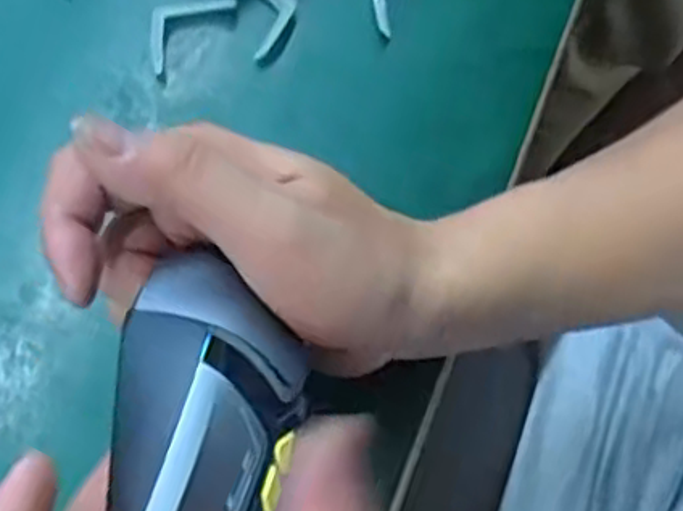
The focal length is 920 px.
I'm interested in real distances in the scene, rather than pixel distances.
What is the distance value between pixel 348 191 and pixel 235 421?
80 mm

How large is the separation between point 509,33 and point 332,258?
0.200 meters

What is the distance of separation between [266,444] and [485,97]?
0.216 m

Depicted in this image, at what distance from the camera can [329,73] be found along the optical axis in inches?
15.57

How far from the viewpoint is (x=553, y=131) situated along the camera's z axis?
833mm

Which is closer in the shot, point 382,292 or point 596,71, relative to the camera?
point 382,292

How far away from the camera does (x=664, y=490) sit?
17.01 inches

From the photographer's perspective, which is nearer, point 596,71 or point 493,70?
point 493,70

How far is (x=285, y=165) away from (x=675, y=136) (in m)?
0.146

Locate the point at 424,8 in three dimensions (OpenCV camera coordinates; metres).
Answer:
(0.037, -0.110, 0.411)

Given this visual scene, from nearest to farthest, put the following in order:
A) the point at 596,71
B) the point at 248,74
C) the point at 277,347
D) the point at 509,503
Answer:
1. the point at 277,347
2. the point at 248,74
3. the point at 509,503
4. the point at 596,71

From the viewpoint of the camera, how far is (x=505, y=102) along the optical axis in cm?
41.1

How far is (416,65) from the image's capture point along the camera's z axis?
405 mm

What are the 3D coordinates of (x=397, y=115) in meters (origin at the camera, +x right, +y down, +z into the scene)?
(0.024, -0.061, 0.401)

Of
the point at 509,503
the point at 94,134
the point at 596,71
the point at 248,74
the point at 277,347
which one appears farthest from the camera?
the point at 596,71

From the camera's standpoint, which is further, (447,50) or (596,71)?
(596,71)

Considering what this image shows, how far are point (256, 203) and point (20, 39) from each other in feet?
0.684

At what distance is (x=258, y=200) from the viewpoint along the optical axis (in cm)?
25.5

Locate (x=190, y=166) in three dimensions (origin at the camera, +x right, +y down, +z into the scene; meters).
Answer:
(-0.041, -0.024, 0.248)

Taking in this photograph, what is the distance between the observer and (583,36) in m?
0.679

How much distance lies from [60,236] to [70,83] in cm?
15.4

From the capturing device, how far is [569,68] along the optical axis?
2.377ft

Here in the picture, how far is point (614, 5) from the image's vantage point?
642 millimetres
